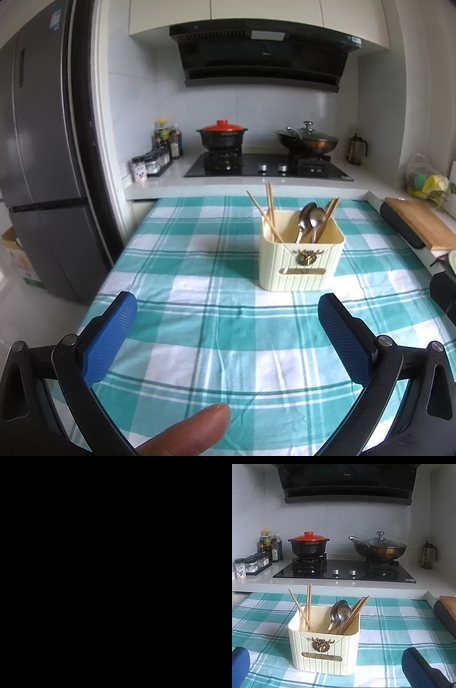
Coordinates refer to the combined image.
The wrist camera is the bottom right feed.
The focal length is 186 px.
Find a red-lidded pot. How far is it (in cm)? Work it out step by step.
Position in the image: (309, 546)
Opposite edges: (291, 544), (326, 544)
Size in pixels = 326 - 291 = 35 px
True size: about 20.6 cm
Depth = focal length * true size / size in pixels = 186 * 20.6 / 35 = 109.5 cm
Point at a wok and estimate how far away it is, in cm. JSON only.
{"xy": [378, 549], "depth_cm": 92.2}
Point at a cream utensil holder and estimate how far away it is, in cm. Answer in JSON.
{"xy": [323, 646], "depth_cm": 39.6}
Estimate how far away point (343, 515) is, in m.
1.255
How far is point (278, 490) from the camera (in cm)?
123.9
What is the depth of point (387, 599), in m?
0.806
